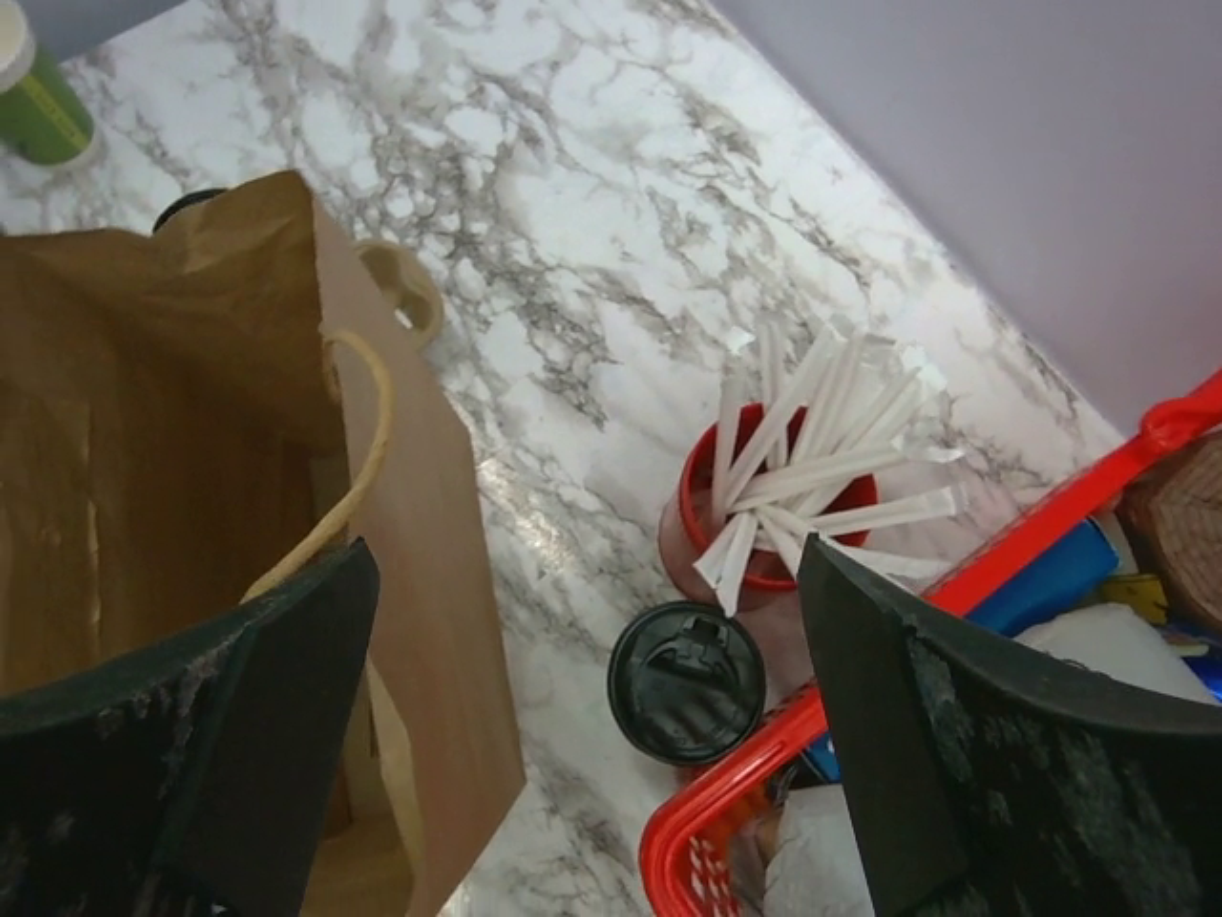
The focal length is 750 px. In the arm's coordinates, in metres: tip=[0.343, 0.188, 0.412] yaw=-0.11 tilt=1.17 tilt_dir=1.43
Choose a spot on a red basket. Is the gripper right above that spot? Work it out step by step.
Red basket: pixel (684, 870)
Spot straight below the gripper: (576, 659)
Gap right in the picture ≈ 0.040 m
Gap up in the picture ≈ -0.089 m
Picture right, in the arm's axes = (cos(yaw), sin(yaw)) = (cos(-0.11), sin(-0.11)) = (0.994, -0.110)
Picture up, in the arm's axes = (-sin(yaw), cos(yaw)) = (0.110, 0.994)
Move = gap right × picture right + gap up × picture up = 0.040 × (0.994, -0.110) + (-0.089) × (0.110, 0.994) = (0.030, -0.093) m
Goal = tip + move = (0.343, 0.188) + (0.030, -0.093) = (0.373, 0.095) m
Length of the move = √(0.030² + (-0.093)²) = 0.098 m
Lined up (within 0.02 m)? 0.098 ≥ 0.02, so no
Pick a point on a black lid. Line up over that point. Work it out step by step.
Black lid: pixel (684, 673)
Spot straight below the gripper: (576, 659)
Gap right in the picture ≈ 0.060 m
Gap up in the picture ≈ -0.014 m
Picture right, in the arm's axes = (cos(yaw), sin(yaw)) = (cos(-0.11), sin(-0.11)) = (0.994, -0.110)
Picture up, in the arm's axes = (-sin(yaw), cos(yaw)) = (0.110, 0.994)
Move = gap right × picture right + gap up × picture up = 0.060 × (0.994, -0.110) + (-0.014) × (0.110, 0.994) = (0.058, -0.021) m
Goal = tip + move = (0.343, 0.188) + (0.058, -0.021) = (0.401, 0.167) m
Length of the move = √(0.058² + (-0.021)²) = 0.062 m
Lined up already (within 0.02 m)? 0.062 ≥ 0.02, so no
